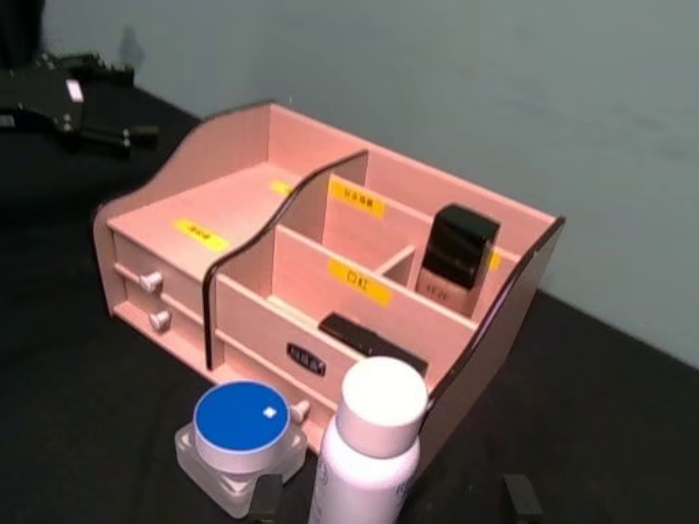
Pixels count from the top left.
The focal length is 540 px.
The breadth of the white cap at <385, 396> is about 1.3 inches.
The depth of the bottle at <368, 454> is 8.6 inches.
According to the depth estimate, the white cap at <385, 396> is 8.4 inches from the camera.
